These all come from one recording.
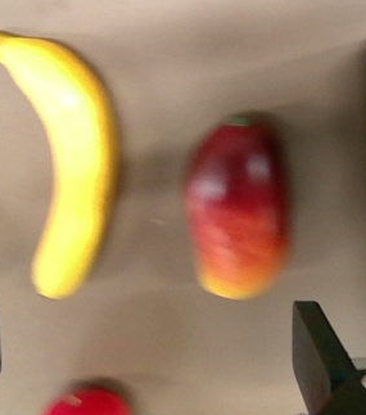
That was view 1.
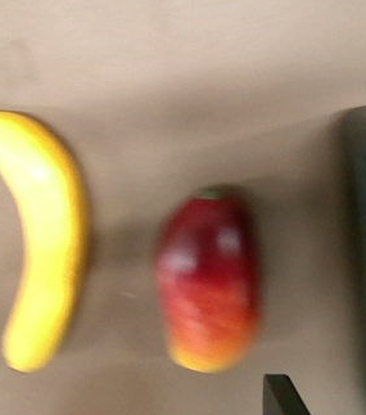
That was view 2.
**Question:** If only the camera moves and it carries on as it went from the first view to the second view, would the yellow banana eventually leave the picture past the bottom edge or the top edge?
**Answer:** The bottom edge.

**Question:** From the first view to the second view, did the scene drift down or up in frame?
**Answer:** Down.

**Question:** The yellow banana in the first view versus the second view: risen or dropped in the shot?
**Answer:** Risen.

